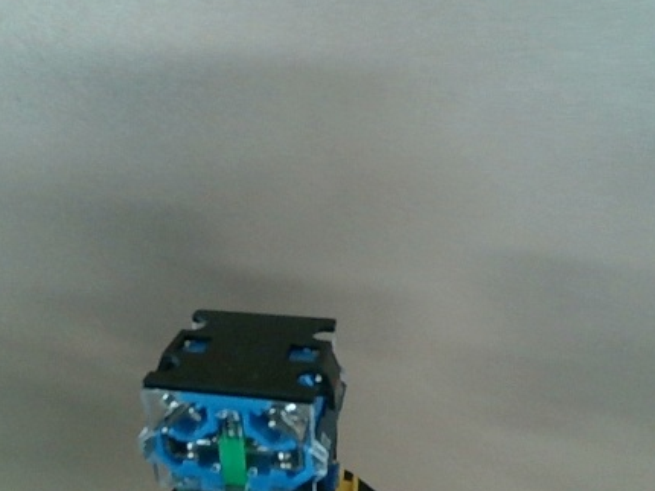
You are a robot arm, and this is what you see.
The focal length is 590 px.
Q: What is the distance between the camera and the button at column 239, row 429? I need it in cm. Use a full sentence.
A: The camera is separated from the button at column 239, row 429 by 10.1 centimeters.
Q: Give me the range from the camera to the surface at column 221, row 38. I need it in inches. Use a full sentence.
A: Measured from the camera, the surface at column 221, row 38 is 9.6 inches away.
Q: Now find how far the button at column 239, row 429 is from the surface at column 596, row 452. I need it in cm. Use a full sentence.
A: A string stretched from the surface at column 596, row 452 to the button at column 239, row 429 would measure 22.6 centimeters.
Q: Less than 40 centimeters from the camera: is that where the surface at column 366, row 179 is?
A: yes
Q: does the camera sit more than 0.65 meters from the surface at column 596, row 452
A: no
